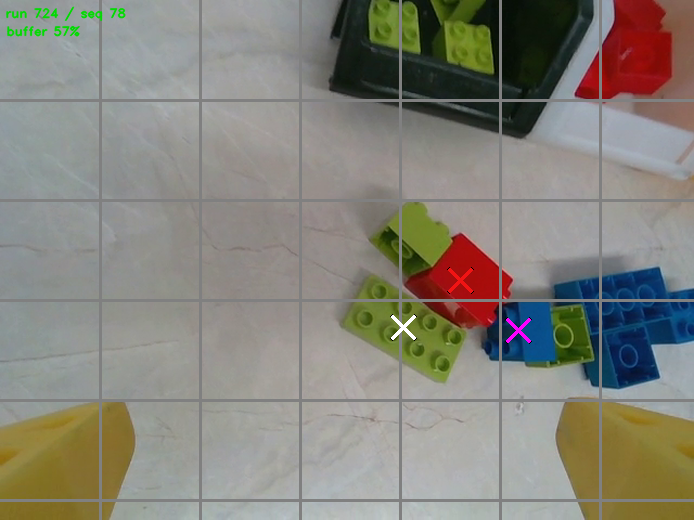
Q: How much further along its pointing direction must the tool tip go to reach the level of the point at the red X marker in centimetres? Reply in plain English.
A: It's 12.1 cm.
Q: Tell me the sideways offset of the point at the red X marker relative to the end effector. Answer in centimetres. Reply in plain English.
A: From here, 6.0 cm right.
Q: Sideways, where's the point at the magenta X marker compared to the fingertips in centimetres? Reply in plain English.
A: It comes to 9.2 cm right.
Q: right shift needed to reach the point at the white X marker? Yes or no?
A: Yes
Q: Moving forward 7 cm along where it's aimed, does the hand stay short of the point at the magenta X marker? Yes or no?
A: Yes
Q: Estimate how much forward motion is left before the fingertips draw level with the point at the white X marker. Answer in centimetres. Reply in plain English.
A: Estimated 11.9 cm.
